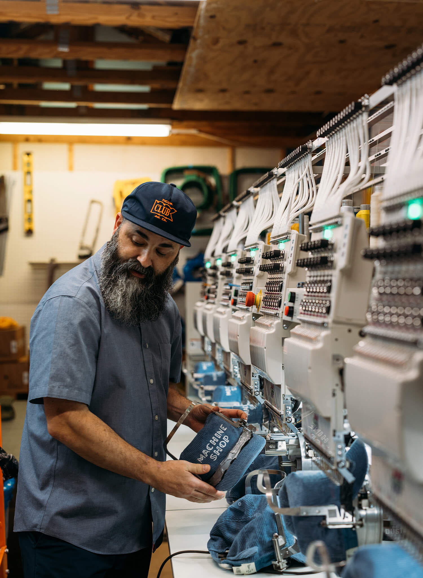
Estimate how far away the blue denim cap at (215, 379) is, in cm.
435.2
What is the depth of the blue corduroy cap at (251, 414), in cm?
313.9
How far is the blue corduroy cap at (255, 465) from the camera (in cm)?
249.0
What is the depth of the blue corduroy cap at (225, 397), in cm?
360.9
